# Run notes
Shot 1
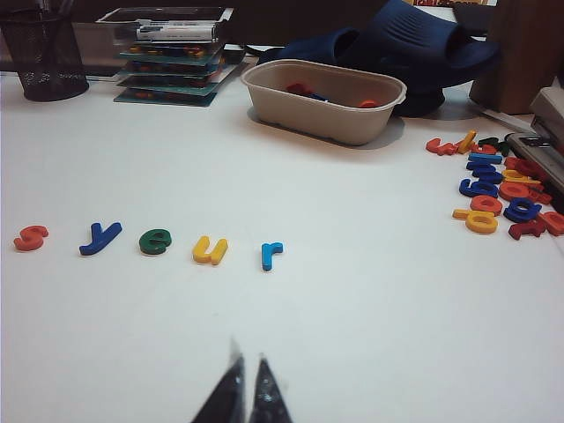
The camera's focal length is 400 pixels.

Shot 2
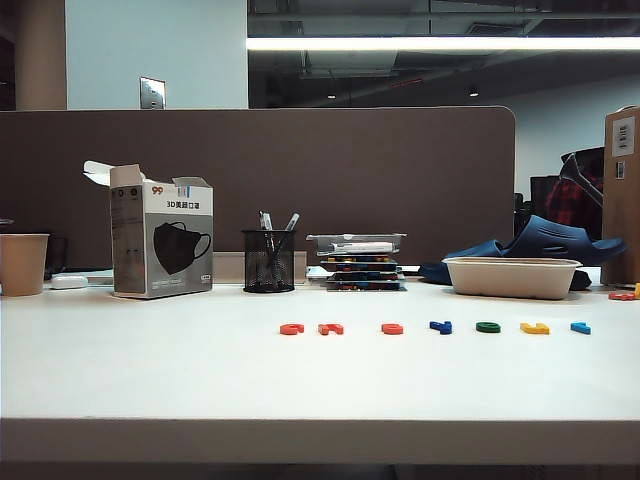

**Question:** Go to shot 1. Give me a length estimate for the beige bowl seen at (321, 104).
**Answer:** 164 mm.

